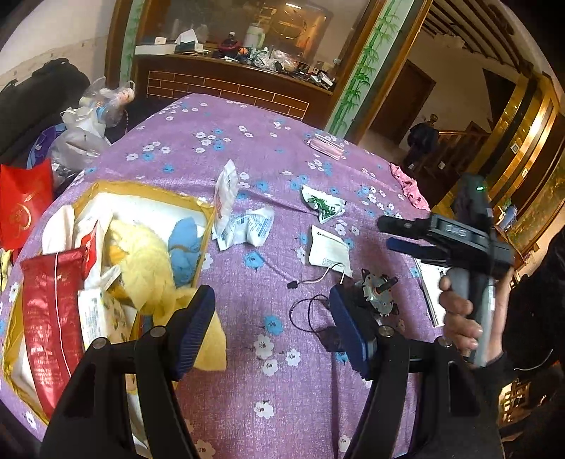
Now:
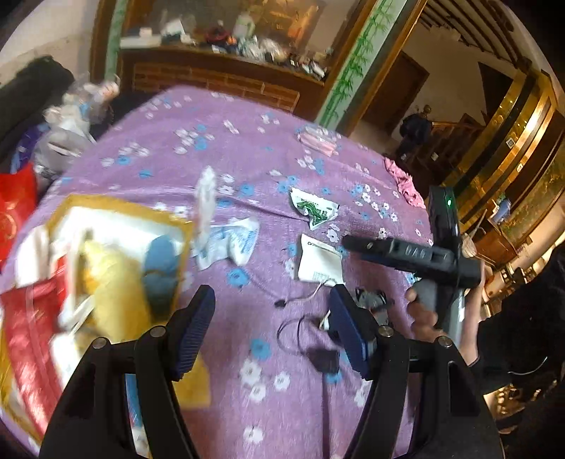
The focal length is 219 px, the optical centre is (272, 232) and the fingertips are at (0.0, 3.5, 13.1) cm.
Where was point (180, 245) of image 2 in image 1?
[203, 227]
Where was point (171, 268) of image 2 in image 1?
[195, 246]
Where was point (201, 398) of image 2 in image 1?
[217, 368]
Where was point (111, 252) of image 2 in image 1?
[138, 230]
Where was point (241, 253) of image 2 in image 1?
[258, 236]
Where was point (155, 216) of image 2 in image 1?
[180, 201]
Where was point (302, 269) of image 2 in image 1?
[312, 255]
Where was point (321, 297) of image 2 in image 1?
[330, 281]
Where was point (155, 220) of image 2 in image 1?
[180, 205]
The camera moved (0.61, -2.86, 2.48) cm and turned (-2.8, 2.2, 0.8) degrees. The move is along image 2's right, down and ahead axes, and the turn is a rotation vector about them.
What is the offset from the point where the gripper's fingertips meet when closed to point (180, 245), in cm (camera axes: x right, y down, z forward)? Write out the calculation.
Match in image 1: (203, 227)
Lens distortion: small
Without the rotation = (203, 227) rotated by (2.8, -2.2, -0.8) degrees = (193, 217)
Parallax in y = 217 - 245 = -28 px
Pixels from centre = 217 - 232 = -15 px
Depth = (focal length * move down - pixels from centre * move ahead) / parallax = (219 * (-2.86) - (-15) * 2.48) / (-28) = (-626.34 - (-37.2)) / (-28) = -589.14 / (-28) = 21.0 cm
Right of the camera ~ -9.5 cm
Down from the camera ~ 1.4 cm
Offset = (right, down, depth) - fingertips = (-9.5, 1.4, 21.0) - (0.0, 3.5, 13.1) = (-9.5, -2.1, 7.9) cm
Between the fingers? no
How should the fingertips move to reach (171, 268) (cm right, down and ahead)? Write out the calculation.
Match in image 1: (195, 246)
Lens distortion: too large to triangulate
Depth by eye ~ 18.2 cm
Right of the camera ~ -9.2 cm
Down from the camera ~ 3.3 cm
Offset = (right, down, depth) - fingertips = (-9.2, 3.3, 18.2) - (0.0, 3.5, 13.1) = (-9.2, -0.2, 5.1) cm
Between the fingers? no
